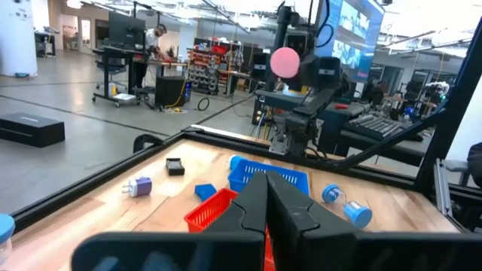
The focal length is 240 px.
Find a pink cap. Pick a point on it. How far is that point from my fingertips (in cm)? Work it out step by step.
Where the fingertips would meet: pixel (265, 180), depth ≈ 11.0 cm
Pink cap: pixel (285, 57), depth ≈ 51.7 cm
Ahead = object depth − fingertip depth = 51.7 − 11.0 = 40.7 cm
Right of the fingertips ≈ 7.9 cm
Down from the fingertips ≈ -18.9 cm
Distance = √(ahead² + right² + down²) = √(40.7² + 7.9² + (-18.9)²) = 45.6 cm
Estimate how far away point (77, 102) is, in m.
3.961
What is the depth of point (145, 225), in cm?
38.2
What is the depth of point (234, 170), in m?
0.485
